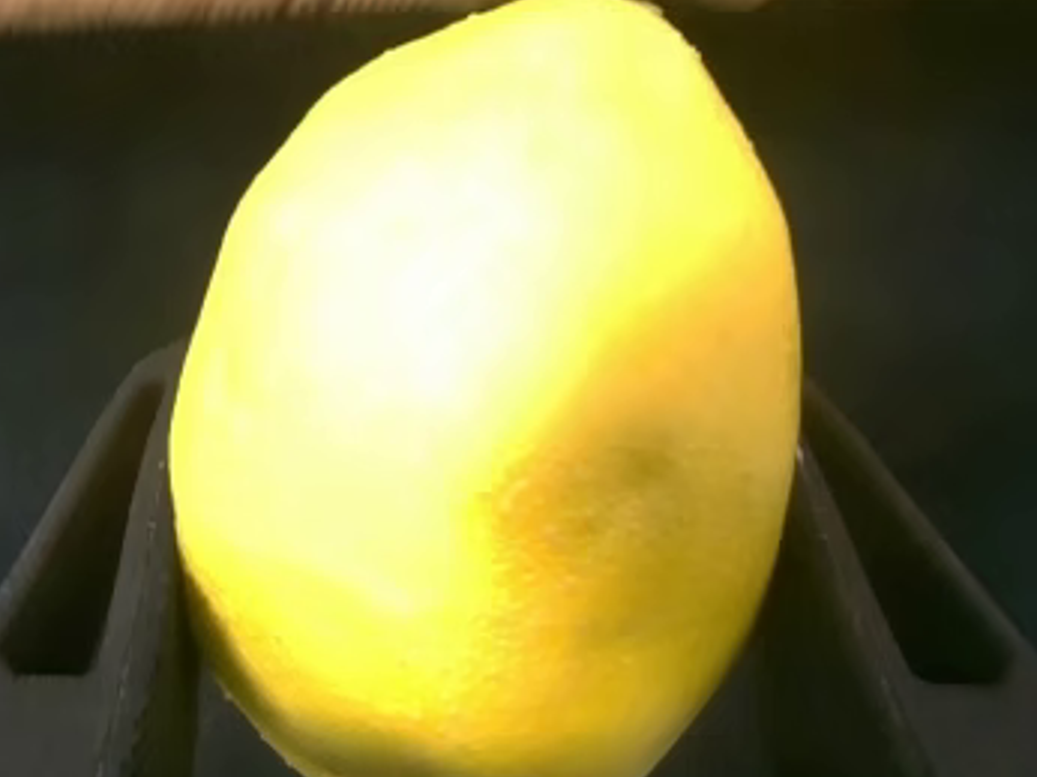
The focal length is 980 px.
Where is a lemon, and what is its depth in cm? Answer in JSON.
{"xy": [484, 409], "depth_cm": 8.0}
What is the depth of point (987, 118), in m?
0.20
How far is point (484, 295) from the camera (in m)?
0.08
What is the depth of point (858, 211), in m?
0.20
